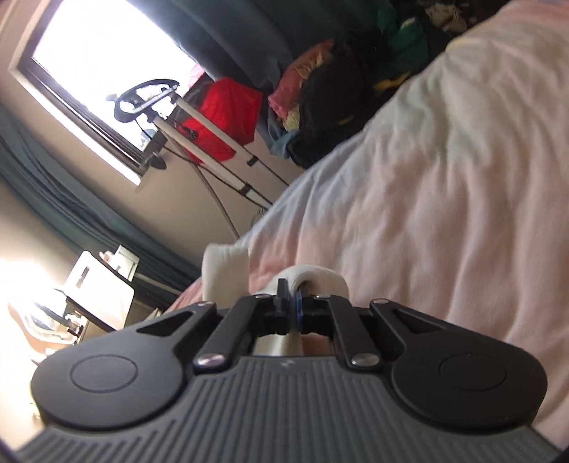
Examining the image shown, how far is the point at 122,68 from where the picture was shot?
109.7 cm

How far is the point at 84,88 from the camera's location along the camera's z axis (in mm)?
1095

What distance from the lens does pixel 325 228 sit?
277mm

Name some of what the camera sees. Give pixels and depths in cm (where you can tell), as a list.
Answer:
- white chair [99, 289]: 100.6 cm
- window [103, 67]
- red bag [221, 114]: 91.7 cm

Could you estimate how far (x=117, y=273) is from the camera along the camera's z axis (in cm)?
115.7

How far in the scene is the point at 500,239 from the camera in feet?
0.46

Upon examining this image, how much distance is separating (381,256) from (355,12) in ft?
4.21

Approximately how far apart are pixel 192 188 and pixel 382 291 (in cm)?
143.5

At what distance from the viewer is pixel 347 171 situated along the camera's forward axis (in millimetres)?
302

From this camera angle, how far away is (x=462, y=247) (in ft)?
0.53

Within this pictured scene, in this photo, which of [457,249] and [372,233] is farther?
[372,233]

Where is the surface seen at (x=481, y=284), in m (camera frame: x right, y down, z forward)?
(0.126, 0.041, 0.137)

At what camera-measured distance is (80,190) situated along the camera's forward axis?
1271mm

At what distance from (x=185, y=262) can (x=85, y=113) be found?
1218 millimetres

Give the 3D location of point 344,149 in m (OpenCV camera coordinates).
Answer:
(0.072, -0.097, 0.338)

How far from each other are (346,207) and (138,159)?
61.79 inches

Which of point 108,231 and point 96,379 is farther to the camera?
point 108,231

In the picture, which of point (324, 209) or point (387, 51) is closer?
point (324, 209)
